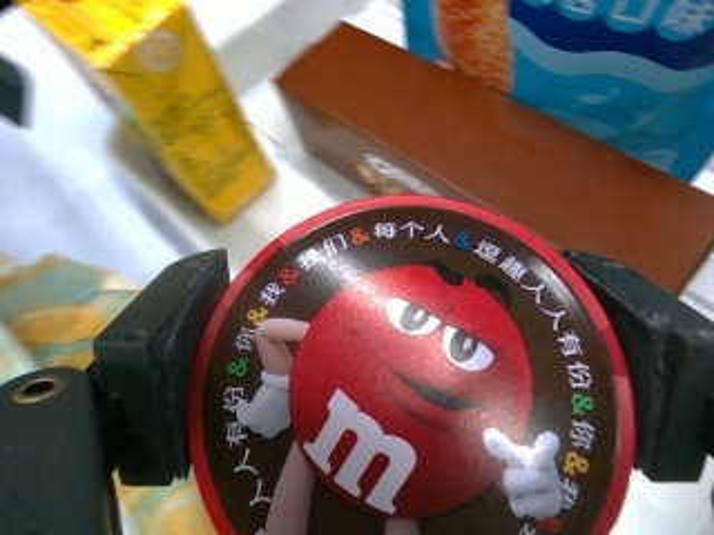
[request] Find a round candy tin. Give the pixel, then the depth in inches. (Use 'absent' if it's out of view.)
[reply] (x=407, y=371), 2.7 inches
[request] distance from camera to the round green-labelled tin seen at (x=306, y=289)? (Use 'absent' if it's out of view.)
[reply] absent
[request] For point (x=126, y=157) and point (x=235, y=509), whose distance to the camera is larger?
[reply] Point (x=126, y=157) is the farther one.
